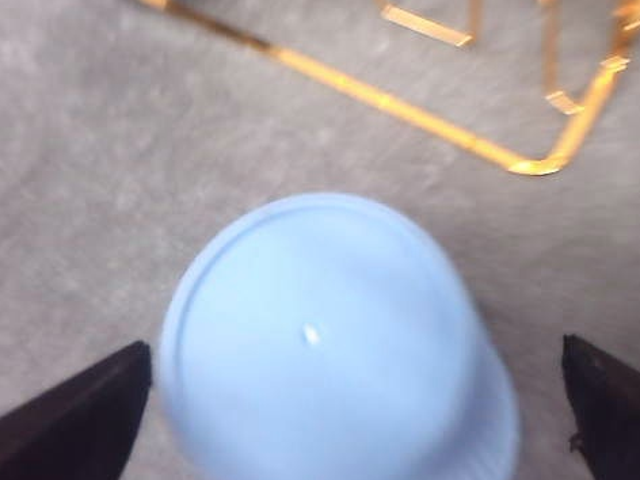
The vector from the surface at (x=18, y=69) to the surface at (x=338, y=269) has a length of 10 inches.
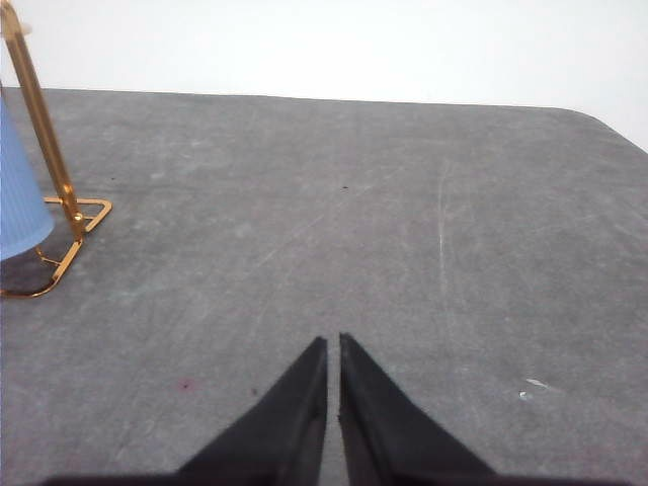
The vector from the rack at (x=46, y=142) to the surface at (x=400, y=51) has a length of 19 inches.
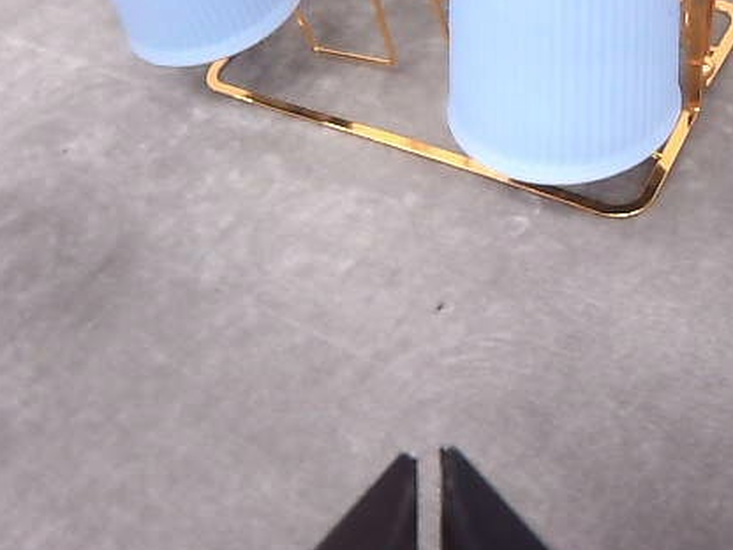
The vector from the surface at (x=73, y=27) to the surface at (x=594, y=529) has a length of 15 inches.
